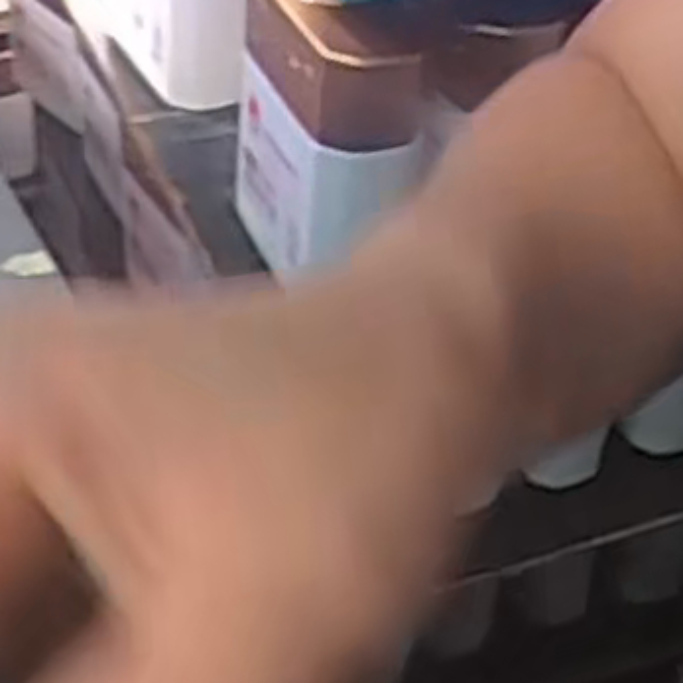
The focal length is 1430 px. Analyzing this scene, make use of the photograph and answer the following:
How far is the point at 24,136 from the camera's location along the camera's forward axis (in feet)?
4.325

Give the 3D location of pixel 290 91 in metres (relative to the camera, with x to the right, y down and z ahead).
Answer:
(-0.022, -0.105, 0.598)

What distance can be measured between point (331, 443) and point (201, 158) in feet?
1.947

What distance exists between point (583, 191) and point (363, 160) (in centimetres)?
29.2

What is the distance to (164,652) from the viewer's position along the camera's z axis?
0.147 m

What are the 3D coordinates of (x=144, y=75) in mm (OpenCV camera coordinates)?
(-109, -148, 792)

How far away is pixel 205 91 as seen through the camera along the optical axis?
0.773 meters

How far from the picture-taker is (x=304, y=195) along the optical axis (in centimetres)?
61.2

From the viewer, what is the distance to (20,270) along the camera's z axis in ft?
1.485

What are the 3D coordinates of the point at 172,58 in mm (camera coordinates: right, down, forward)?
(-91, -152, 763)

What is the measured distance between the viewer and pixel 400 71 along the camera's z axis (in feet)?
1.878

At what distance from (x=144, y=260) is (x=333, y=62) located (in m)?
0.378

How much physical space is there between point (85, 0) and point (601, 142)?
0.625 meters

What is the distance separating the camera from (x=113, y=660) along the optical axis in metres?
0.146

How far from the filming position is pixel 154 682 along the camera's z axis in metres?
0.145

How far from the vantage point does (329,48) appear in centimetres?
56.1
